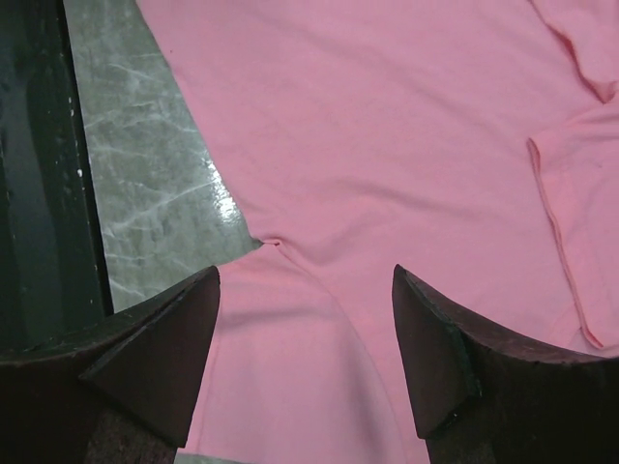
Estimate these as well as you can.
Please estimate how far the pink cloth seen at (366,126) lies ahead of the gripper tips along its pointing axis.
Approx. 173 millimetres.
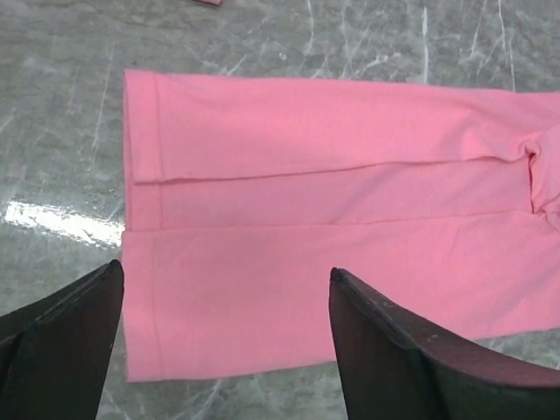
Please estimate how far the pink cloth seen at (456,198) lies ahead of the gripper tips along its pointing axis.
Approx. 201 millimetres.
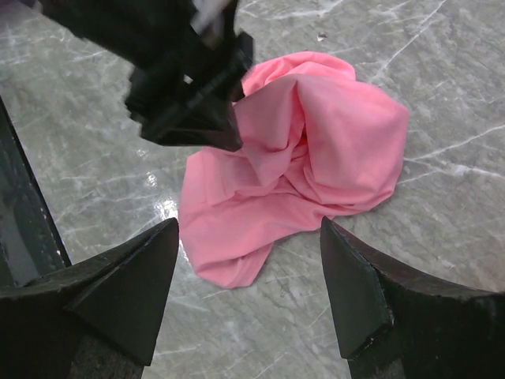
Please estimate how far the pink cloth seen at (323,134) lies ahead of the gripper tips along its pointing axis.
Approx. 124 millimetres.
